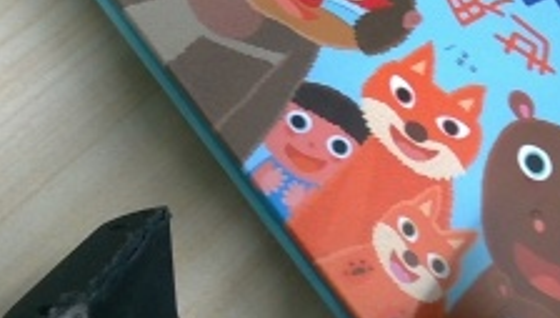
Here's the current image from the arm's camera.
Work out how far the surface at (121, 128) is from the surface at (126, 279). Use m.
About 0.068 m
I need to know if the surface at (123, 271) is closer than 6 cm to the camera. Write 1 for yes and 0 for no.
0
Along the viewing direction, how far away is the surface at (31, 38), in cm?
About 14.1 cm
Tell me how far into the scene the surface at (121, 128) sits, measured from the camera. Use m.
About 0.138 m
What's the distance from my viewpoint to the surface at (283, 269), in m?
About 0.135 m
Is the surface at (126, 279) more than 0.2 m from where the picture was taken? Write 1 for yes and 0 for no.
0
